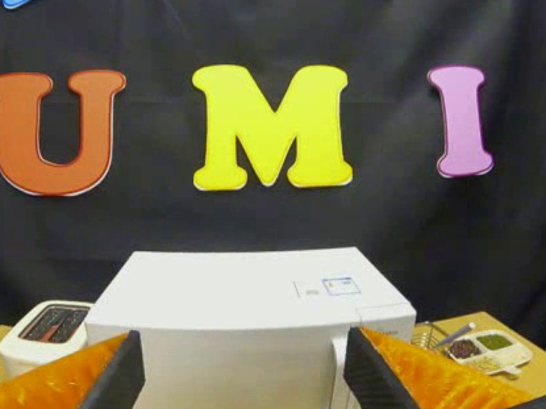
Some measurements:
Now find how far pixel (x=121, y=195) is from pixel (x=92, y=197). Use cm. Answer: 6.7 centimetres.
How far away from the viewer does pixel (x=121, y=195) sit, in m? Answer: 0.884 metres.
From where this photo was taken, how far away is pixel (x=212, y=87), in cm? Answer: 89.3 centimetres.
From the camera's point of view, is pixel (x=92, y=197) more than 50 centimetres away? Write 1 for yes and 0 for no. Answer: 1
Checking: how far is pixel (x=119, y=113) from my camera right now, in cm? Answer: 86.1 centimetres.
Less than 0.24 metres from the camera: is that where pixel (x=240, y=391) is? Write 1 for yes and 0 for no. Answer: 0
